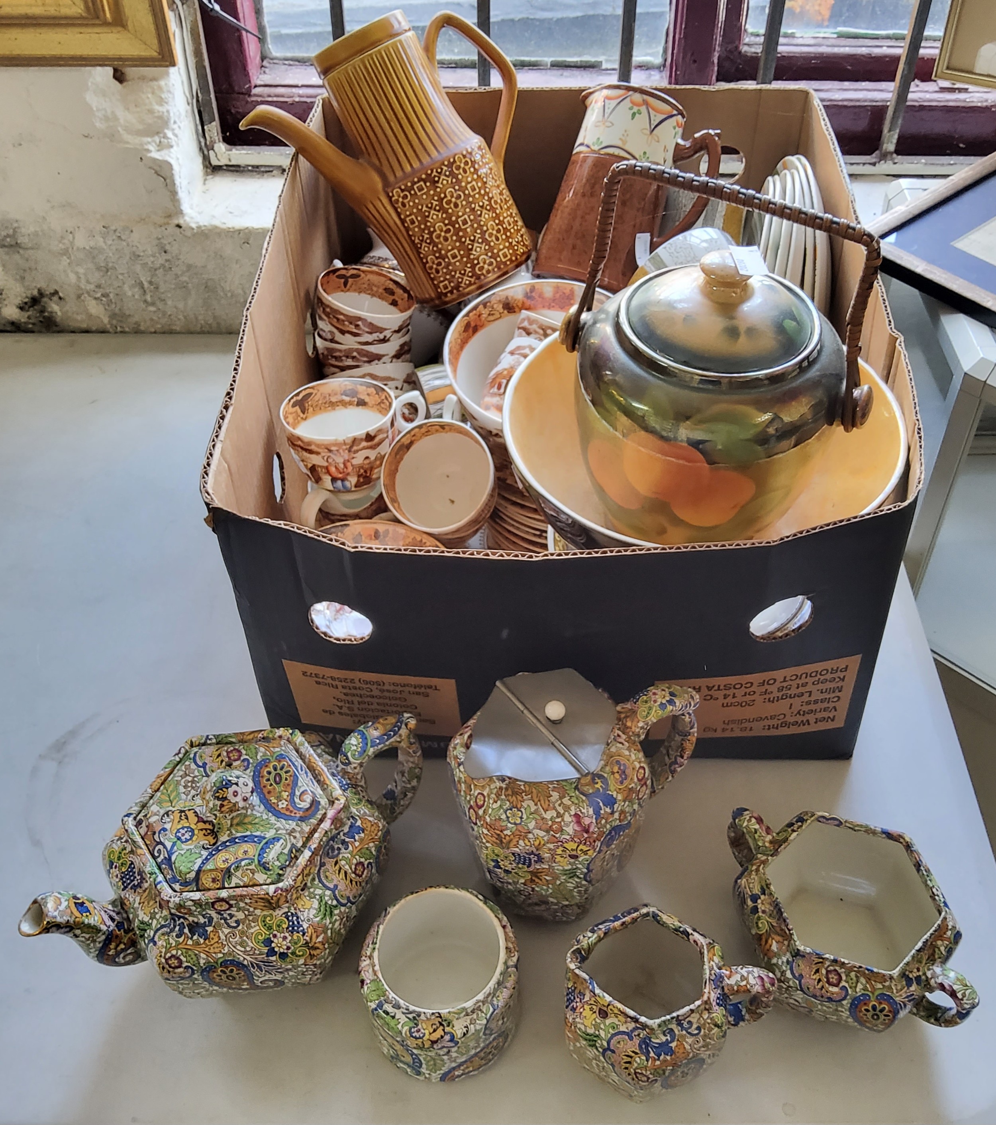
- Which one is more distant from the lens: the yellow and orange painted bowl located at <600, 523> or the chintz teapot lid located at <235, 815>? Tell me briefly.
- The yellow and orange painted bowl is farther.
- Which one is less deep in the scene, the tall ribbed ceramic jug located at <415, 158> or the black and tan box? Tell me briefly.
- That would be the black and tan box.
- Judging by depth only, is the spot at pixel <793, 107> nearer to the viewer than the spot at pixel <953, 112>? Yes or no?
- Yes
